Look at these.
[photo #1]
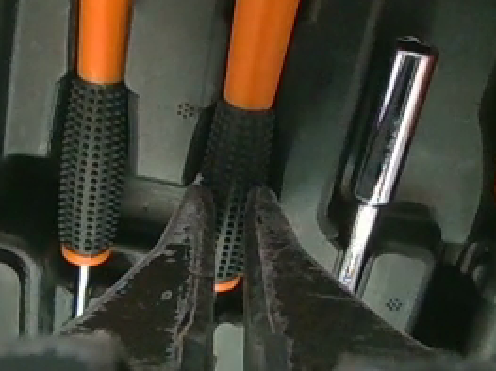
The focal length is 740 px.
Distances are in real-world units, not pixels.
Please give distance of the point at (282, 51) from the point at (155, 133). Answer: Roughly 32 mm in a straight line.
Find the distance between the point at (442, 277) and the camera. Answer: It's about 169 mm away.
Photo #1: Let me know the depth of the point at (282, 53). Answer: Looks like 131 mm.
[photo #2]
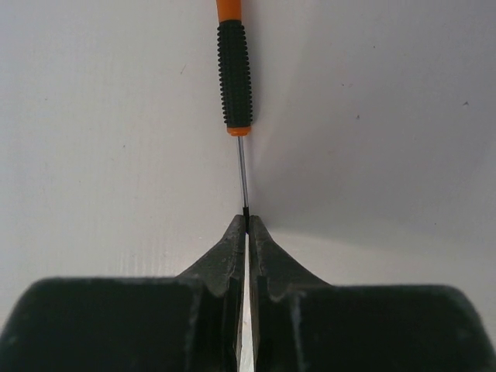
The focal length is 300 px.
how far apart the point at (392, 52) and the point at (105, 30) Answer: Roughly 139 mm.
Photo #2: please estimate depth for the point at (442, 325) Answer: Approximately 31 mm.
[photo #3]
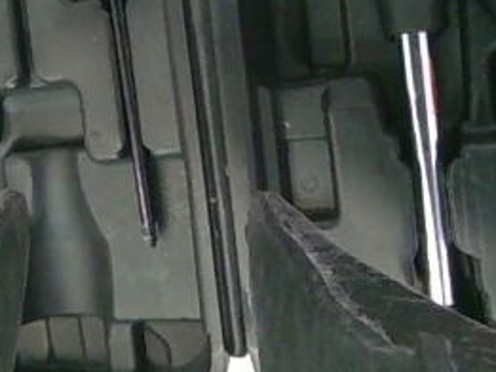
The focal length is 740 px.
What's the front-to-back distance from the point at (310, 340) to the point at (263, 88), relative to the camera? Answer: Depth difference is 120 mm.
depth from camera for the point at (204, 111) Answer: The depth is 220 mm.
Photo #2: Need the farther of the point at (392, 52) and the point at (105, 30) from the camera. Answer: That would be the point at (105, 30).
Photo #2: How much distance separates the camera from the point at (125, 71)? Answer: It's about 157 mm away.
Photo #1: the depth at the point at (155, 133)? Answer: Roughly 146 mm.
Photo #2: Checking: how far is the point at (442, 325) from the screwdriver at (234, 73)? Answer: roughly 116 mm
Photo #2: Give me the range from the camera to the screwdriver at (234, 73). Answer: Looks like 126 mm.
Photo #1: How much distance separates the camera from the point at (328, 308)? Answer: It's 87 mm away.
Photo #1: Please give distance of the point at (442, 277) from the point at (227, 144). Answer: Roughly 62 mm.
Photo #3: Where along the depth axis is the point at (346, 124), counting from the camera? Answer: Roughly 215 mm.
